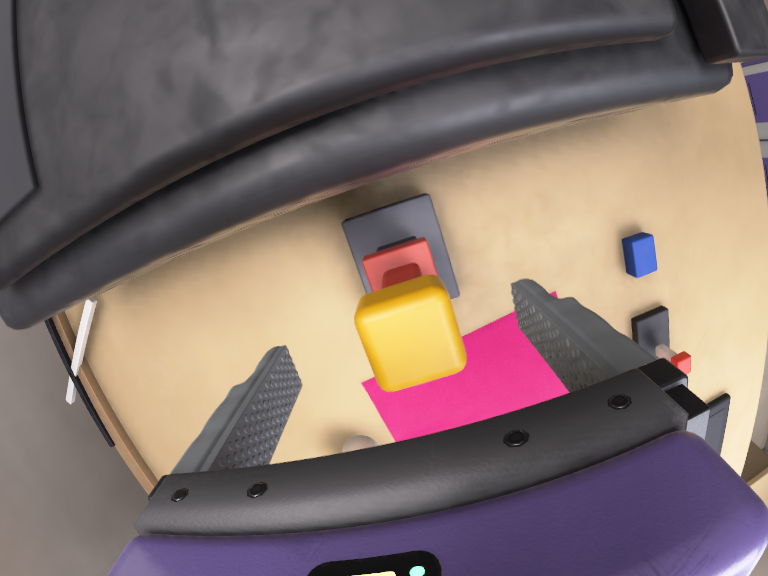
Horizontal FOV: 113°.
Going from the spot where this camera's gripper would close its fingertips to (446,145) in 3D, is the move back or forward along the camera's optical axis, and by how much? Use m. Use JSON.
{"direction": "forward", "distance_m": 0.043}

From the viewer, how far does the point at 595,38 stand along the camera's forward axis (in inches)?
6.55

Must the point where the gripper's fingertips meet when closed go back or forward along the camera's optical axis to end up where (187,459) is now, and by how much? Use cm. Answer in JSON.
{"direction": "back", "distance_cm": 8.2}

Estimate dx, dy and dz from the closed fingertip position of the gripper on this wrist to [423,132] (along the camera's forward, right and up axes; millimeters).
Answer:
(32, 14, 115)

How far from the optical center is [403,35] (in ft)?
0.54

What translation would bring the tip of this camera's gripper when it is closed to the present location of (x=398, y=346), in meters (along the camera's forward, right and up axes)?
(0.016, -0.001, -0.007)

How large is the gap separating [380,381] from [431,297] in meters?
0.05

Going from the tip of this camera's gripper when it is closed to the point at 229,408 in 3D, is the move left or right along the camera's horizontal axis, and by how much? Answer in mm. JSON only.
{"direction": "left", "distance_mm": 65}

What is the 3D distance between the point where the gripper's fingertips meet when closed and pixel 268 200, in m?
0.12

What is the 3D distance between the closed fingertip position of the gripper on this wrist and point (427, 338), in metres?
0.02

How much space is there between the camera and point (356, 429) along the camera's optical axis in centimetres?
52.1

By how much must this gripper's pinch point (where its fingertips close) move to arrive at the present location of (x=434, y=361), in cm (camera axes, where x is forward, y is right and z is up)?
(1.8, 1.8, -1.5)

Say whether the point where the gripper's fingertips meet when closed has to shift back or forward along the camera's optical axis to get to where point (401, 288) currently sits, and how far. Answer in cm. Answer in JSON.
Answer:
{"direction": "forward", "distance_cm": 2.8}

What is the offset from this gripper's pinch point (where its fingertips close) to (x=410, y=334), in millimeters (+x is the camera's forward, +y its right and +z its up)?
(14, 5, 0)

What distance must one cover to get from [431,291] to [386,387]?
0.191 ft

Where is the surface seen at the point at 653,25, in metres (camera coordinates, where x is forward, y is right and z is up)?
(0.156, 0.160, 0.156)

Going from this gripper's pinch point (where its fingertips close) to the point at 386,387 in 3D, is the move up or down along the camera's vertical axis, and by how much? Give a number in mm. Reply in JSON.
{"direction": "down", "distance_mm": 30}

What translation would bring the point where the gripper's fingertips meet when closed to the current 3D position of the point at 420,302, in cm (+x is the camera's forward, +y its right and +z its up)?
(1.0, 1.0, 1.6)

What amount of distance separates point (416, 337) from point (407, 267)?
113mm

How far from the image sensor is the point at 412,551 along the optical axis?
45 millimetres
